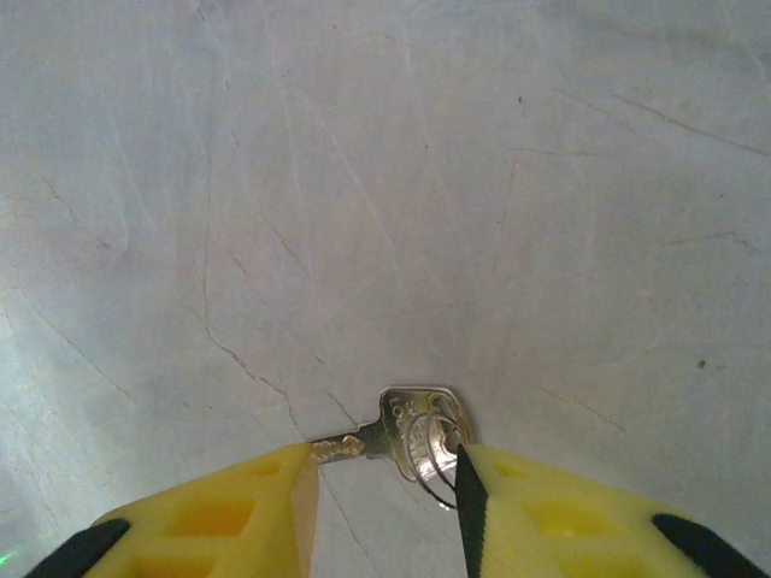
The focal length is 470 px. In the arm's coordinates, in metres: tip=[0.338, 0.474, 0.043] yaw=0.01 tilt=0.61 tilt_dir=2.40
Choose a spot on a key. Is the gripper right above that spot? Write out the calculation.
Key: at (416, 432)
Going straight down, the gripper lands at: (435, 427)
Offset right in the picture ≈ -0.005 m
Offset up in the picture ≈ -0.002 m
Picture right, in the arm's axes = (cos(yaw), sin(yaw)) = (cos(0.01), sin(0.01)) = (1.000, 0.010)
Picture up, in the arm's axes = (-sin(yaw), cos(yaw)) = (-0.010, 1.000)
Move = offset right × picture right + offset up × picture up = -0.005 × (1.000, 0.010) + (-0.002) × (-0.010, 1.000) = (-0.005, -0.002) m
Target = tip + move = (0.338, 0.474) + (-0.005, -0.002) = (0.333, 0.472) m
Length of the move = √((-0.005)² + (-0.002)²) = 0.005 m
Lined up (within 0.02 m)? 0.005 < 0.02, so yes
